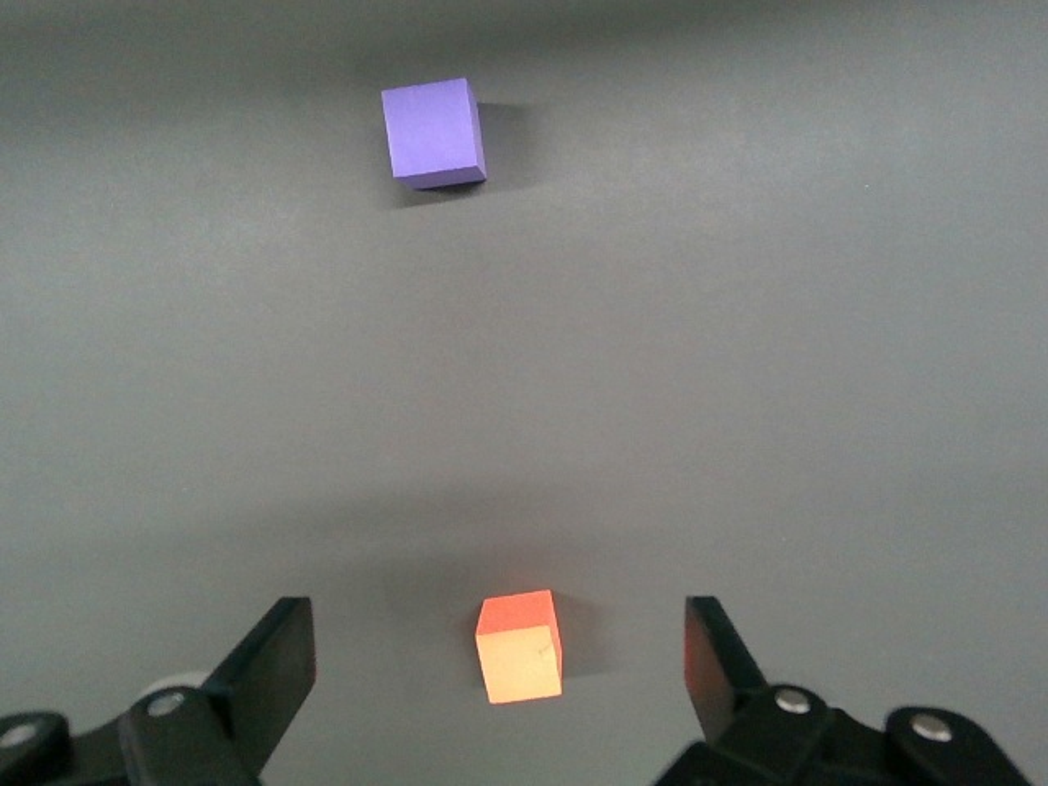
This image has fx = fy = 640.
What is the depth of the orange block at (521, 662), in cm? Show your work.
Actual span ≈ 8.3 cm
Edges: (511, 596), (527, 700)
Span in pixels = sqrt((527 - 511)^2 + (700 - 596)^2) = 105 px
Distance from the camera = focal length * actual span / span in pixels = 640 * 8.3 / 105 = 50.6 cm
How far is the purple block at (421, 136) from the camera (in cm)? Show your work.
Actual span ≈ 6.5 cm
Edges: (388, 141), (478, 128)
Span in pixels = sqrt((478 - 388)^2 + (141 - 128)^2) = 91 px
Distance from the camera = focal length * actual span / span in pixels = 640 * 6.5 / 91 = 45.7 cm
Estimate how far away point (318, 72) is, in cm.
49.6
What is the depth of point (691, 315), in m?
0.513
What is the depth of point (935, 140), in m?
0.482
